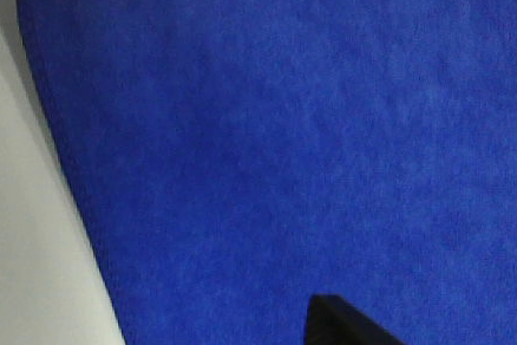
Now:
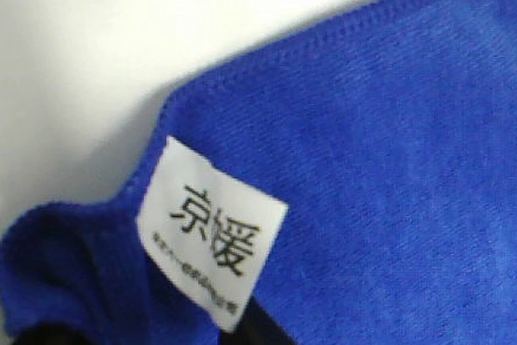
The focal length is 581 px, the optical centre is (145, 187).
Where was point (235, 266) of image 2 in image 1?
out of view
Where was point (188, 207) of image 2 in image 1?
out of view
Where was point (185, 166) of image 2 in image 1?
out of view
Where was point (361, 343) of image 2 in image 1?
[359, 59]
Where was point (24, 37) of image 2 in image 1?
out of view
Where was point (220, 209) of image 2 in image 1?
out of view
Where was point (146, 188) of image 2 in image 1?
out of view
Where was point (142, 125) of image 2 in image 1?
out of view
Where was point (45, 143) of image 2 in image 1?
out of view
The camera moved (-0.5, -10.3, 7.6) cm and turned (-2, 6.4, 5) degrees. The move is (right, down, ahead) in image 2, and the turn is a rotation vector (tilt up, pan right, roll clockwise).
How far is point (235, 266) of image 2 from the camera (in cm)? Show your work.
Match in image 1: out of view, so can't triangulate
Depth ≈ 9.8 cm
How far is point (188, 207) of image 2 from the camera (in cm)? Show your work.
Match in image 1: out of view, so can't triangulate
Depth ≈ 10.5 cm
